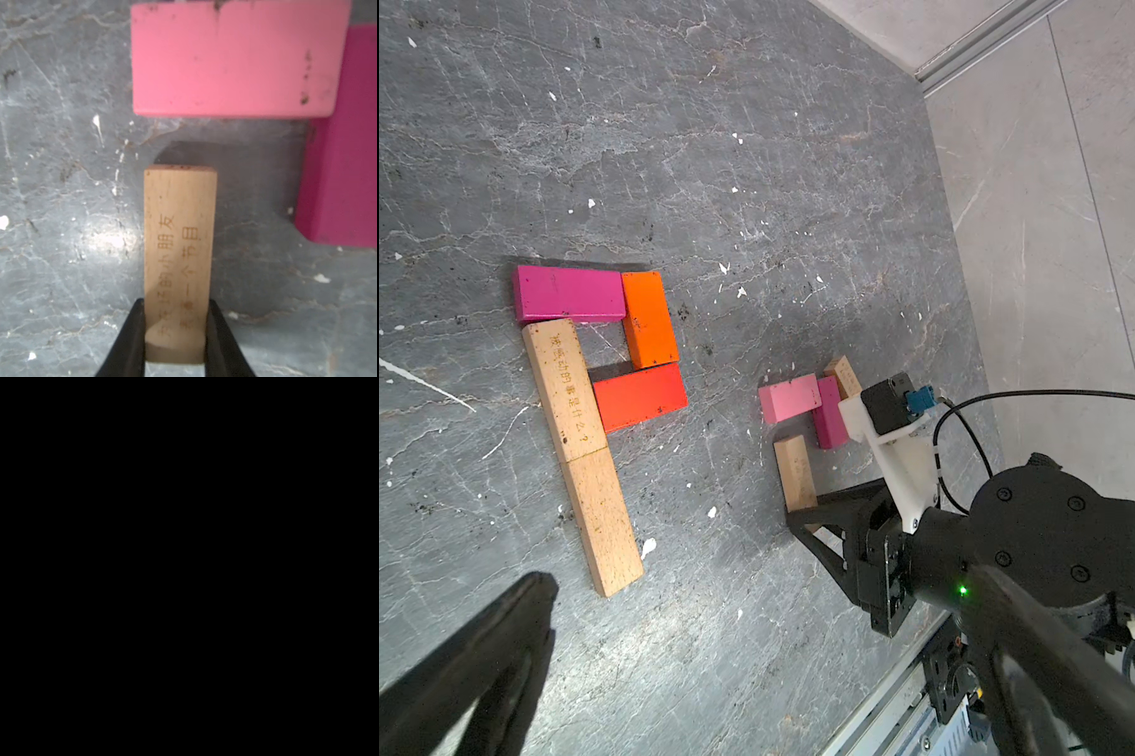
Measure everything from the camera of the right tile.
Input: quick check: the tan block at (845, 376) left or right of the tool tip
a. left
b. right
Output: b. right
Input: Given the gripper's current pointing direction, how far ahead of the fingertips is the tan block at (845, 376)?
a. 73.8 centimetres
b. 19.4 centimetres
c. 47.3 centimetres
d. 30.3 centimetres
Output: d. 30.3 centimetres
